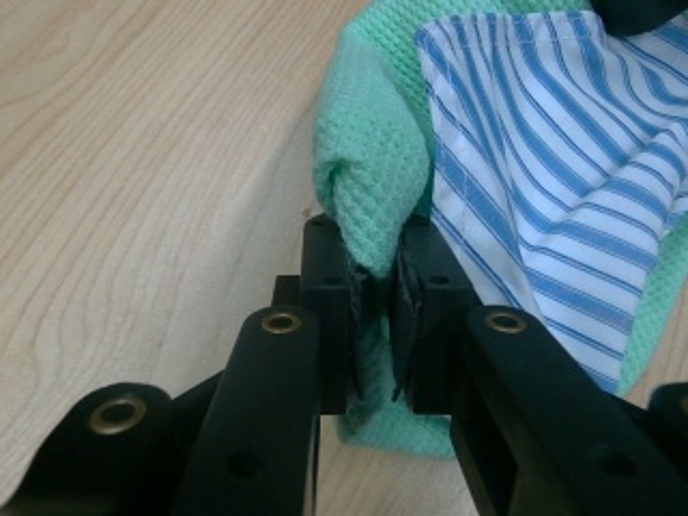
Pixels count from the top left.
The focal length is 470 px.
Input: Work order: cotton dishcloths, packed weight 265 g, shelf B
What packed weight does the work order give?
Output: 265 g
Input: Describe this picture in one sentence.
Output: A black gripper pinches the edge of a mint-green textured cloth lying on a light wood-grain surface, with a blue-and-white striped cloth beside the jaws.
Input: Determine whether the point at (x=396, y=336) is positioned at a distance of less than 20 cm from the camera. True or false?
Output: True.
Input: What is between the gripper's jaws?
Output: Part of the green cloth
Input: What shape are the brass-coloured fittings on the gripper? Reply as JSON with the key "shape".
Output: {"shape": "round"}
